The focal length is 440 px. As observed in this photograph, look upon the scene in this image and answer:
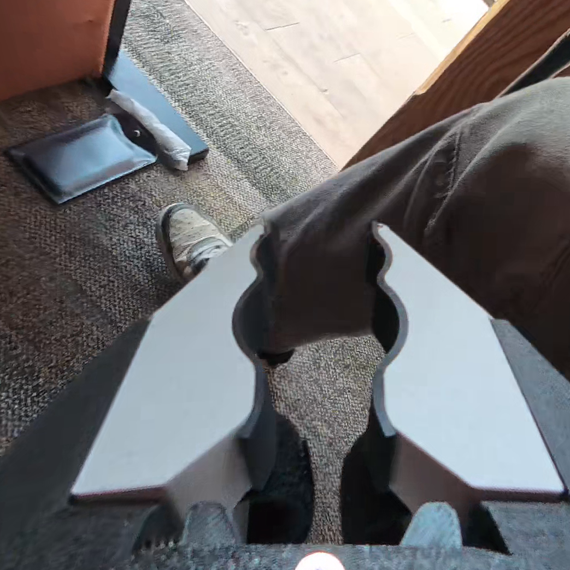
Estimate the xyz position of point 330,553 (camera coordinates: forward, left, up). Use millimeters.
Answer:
(52, -6, -32)

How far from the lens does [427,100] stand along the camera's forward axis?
0.754 m

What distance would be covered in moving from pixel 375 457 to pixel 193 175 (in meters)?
0.822

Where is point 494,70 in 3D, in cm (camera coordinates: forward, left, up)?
(66.8, -33.9, 34.4)

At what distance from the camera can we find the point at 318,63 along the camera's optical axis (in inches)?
48.19

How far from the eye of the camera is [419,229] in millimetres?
296

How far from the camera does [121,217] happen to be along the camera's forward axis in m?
0.738

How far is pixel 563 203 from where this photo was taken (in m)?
0.235

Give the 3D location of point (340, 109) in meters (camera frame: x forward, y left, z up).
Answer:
(1.179, -0.159, 0.479)

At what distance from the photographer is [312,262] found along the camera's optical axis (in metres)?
0.373

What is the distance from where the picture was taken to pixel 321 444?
28.46 inches

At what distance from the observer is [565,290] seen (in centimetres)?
24.3

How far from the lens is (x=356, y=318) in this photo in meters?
0.386

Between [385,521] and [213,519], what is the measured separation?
576 mm
